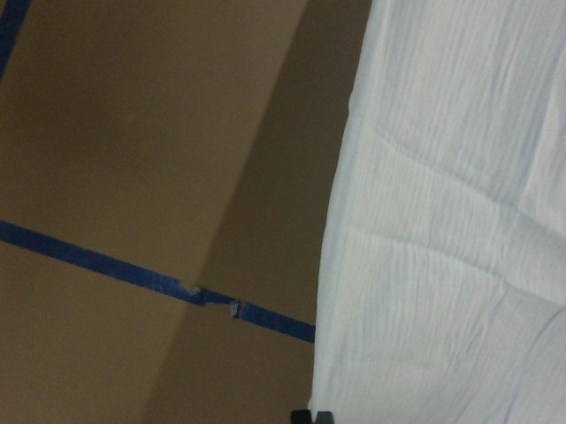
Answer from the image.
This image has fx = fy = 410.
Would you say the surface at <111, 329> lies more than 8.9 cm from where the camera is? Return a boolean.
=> true
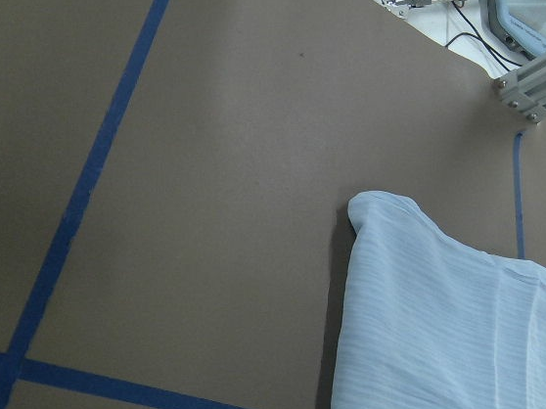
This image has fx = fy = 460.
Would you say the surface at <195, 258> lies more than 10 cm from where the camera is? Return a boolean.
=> true
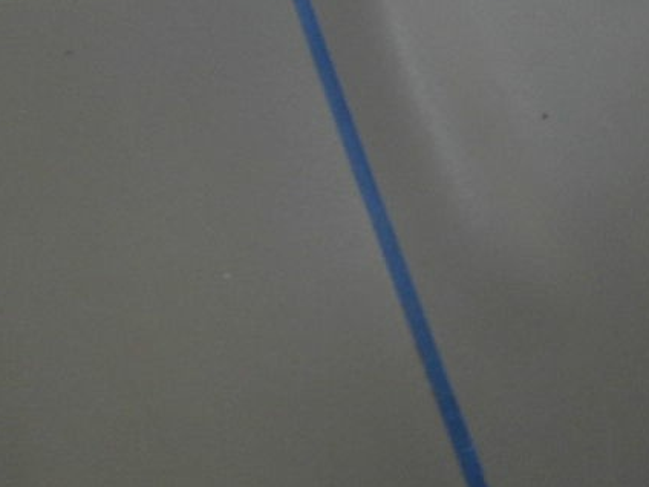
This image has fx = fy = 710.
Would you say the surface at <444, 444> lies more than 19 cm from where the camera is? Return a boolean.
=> true
